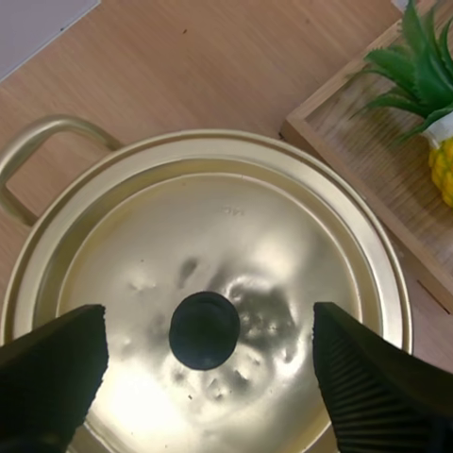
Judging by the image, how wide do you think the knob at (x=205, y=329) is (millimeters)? 27
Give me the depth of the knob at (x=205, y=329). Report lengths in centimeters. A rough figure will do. 13
